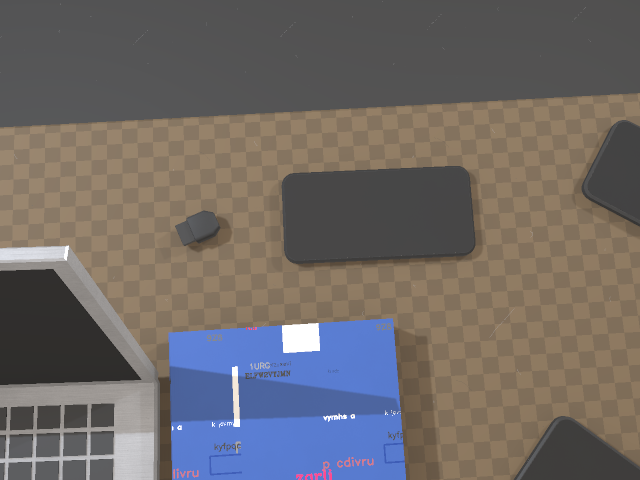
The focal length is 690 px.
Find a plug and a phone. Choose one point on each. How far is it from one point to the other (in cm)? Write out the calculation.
Plug: at (198, 228), depth ~ 51.4 cm
Phone: at (377, 214), depth ~ 52.2 cm
Difference in the image plane ~ 13.4 cm
Depth difference = 52.2 - 51.4 = 0.8 cm
Straight-line distance = sqrt(difference in the image plane**2 + depth difference**2) = sqrt(13.4**2 + 0.8**2) = 13.4 cm
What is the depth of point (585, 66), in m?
1.439
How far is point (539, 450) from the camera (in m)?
0.492
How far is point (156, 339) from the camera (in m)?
0.513
